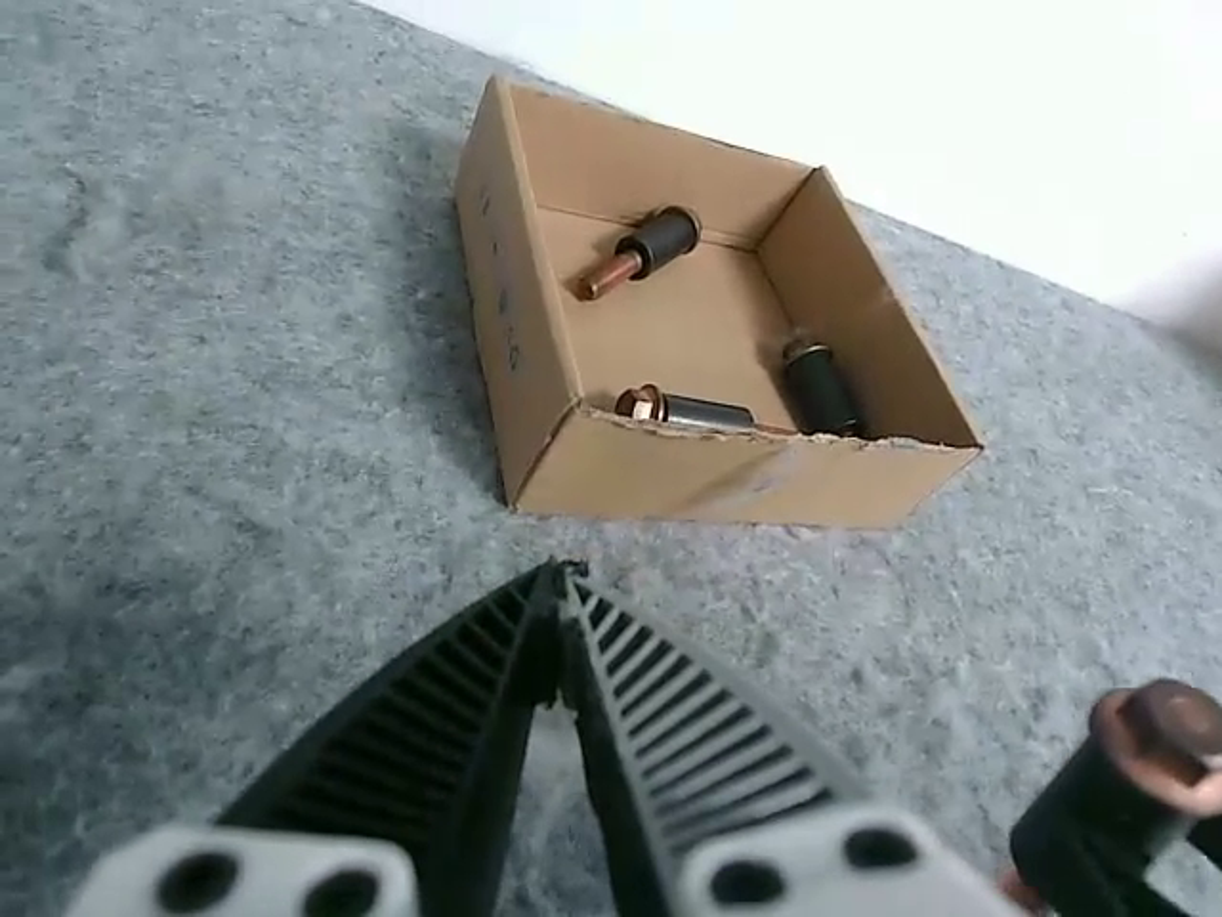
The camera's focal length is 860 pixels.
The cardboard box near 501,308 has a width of 15.8 centimeters.
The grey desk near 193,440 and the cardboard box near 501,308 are 9.5 centimeters apart.
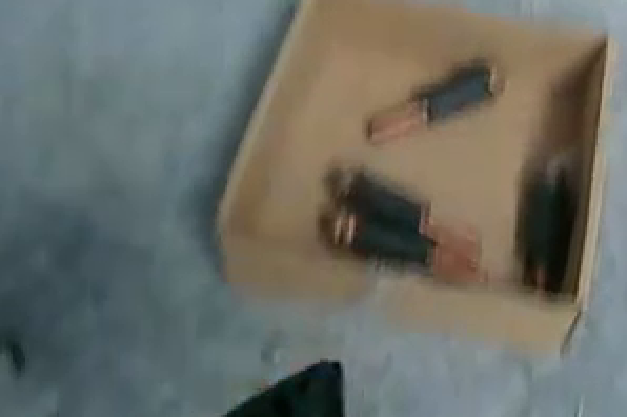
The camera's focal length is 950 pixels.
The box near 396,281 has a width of 15.7 centimeters.
